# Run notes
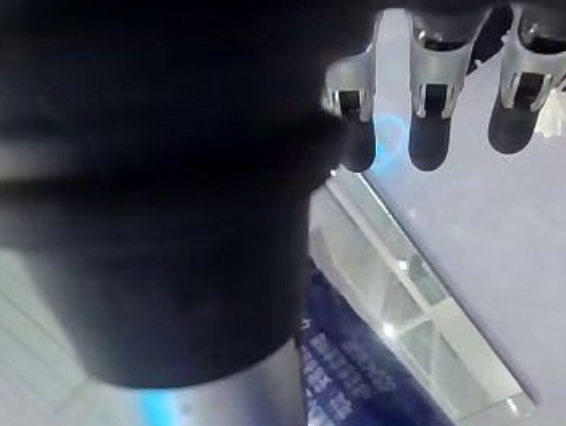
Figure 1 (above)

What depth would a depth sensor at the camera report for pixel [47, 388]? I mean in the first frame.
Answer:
71.8 cm.
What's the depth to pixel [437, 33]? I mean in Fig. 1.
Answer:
Its depth is about 12.7 cm.
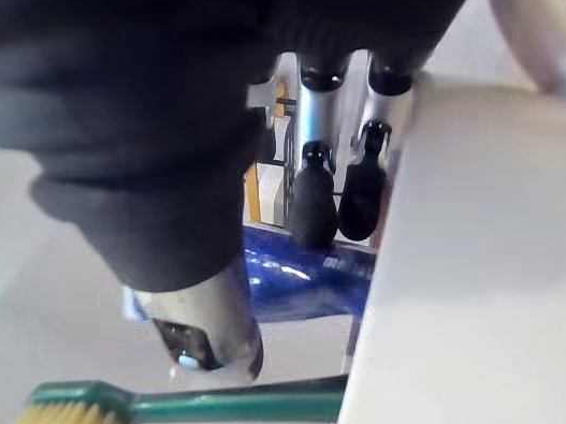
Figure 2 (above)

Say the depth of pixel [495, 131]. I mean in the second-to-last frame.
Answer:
The camera is 16.1 cm from pixel [495, 131].
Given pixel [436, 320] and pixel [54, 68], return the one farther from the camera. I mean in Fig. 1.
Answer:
That's pixel [436, 320].
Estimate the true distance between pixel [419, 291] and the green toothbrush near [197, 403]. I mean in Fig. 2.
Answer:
Straight line: 6.8 cm.
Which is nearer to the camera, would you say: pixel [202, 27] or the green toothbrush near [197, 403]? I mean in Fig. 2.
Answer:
Pixel [202, 27] is nearer.
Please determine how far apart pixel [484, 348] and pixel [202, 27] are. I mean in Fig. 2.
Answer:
Just about 7.7 cm.
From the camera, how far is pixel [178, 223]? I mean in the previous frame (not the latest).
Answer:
It's about 5.5 cm away.
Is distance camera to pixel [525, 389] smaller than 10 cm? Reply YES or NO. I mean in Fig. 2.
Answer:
YES.
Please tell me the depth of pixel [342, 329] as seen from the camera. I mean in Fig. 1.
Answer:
Approximately 10.0 cm.
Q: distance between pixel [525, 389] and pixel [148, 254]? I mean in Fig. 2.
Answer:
approx 7.8 cm
